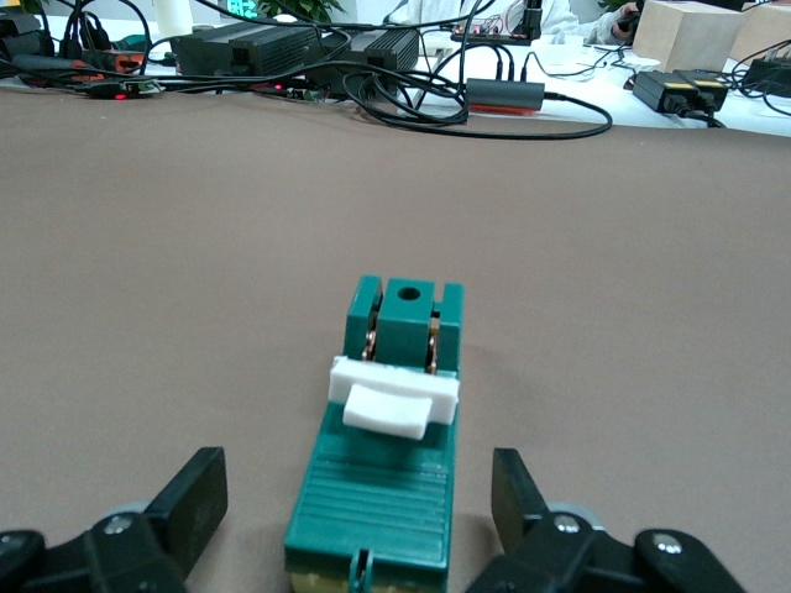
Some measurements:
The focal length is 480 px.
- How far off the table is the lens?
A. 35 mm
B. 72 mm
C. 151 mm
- C
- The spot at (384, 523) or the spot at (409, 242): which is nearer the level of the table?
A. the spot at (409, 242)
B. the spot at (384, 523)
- A
